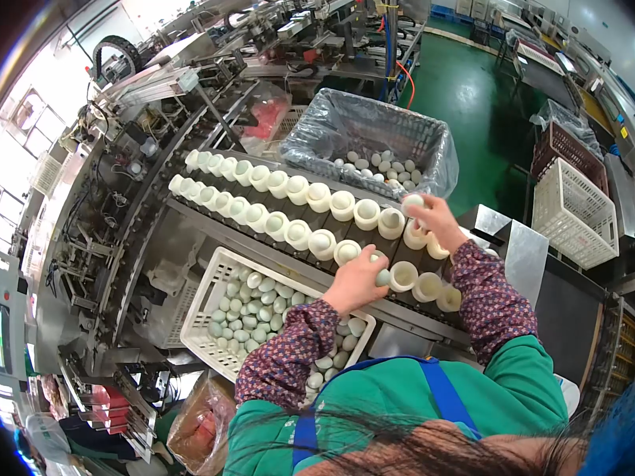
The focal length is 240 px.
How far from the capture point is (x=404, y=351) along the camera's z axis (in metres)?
0.50

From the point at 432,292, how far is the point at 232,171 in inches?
24.63

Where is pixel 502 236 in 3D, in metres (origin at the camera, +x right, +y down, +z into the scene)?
(0.491, -0.012, 0.515)

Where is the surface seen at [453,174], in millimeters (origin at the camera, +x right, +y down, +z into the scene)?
(436, -213, 684)

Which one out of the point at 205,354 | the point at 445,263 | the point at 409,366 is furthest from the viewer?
the point at 205,354

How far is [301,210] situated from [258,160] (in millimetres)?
268

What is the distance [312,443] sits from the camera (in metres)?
0.21

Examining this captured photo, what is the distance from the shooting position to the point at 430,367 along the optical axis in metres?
0.29

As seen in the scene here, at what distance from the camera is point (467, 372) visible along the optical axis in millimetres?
244

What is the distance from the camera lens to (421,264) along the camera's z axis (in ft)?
1.73

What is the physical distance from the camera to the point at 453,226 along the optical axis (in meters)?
0.40

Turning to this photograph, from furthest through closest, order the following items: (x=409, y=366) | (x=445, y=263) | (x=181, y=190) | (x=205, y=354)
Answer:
(x=181, y=190) > (x=205, y=354) > (x=445, y=263) > (x=409, y=366)

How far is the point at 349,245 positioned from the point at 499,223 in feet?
1.43

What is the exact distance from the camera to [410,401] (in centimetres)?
23.6

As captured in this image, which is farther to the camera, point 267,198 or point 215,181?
point 215,181

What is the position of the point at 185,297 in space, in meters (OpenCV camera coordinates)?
(-0.727, 0.312, 1.167)

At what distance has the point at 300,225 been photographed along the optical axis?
56.3 cm

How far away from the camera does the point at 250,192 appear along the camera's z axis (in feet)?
2.26

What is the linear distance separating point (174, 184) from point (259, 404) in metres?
0.71

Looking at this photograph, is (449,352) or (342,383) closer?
(342,383)

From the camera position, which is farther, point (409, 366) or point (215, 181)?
point (215, 181)

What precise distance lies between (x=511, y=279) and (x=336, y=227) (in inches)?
17.16

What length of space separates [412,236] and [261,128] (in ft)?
4.04
